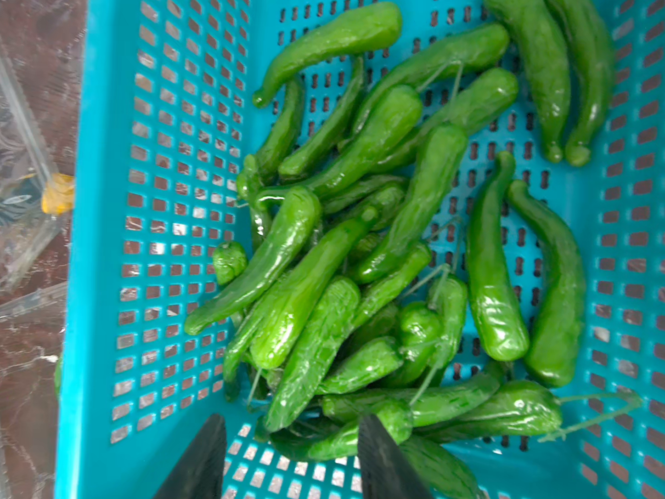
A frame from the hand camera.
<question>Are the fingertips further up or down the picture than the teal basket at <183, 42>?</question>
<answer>Down.</answer>
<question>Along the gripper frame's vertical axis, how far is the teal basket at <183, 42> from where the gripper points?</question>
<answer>10.8 cm up.</answer>
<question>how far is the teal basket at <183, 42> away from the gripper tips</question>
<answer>18.5 cm.</answer>
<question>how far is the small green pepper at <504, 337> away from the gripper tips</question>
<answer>12.1 cm.</answer>
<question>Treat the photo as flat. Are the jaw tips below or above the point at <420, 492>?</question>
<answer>Above.</answer>
